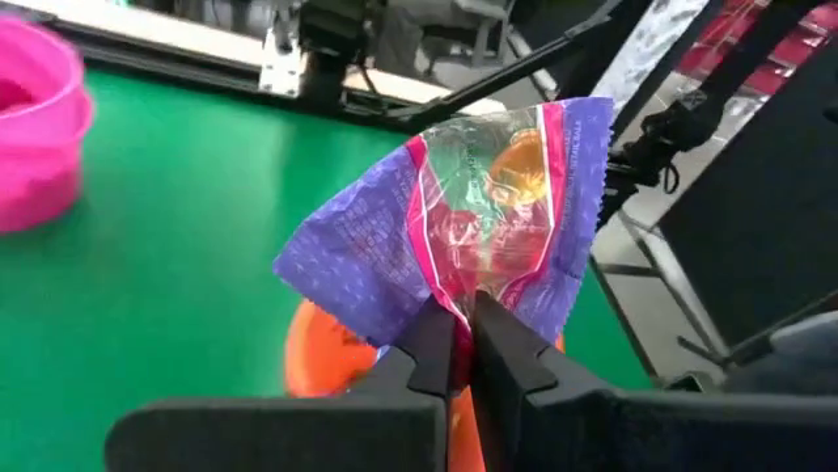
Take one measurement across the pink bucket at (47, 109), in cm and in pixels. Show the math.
Real size: about 15.1 cm
Edge pixels: (46, 32), (46, 220)
Size in the image = 220 - 32 = 188 px
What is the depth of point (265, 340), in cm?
35.2
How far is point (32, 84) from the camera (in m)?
0.36
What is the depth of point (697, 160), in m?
2.34
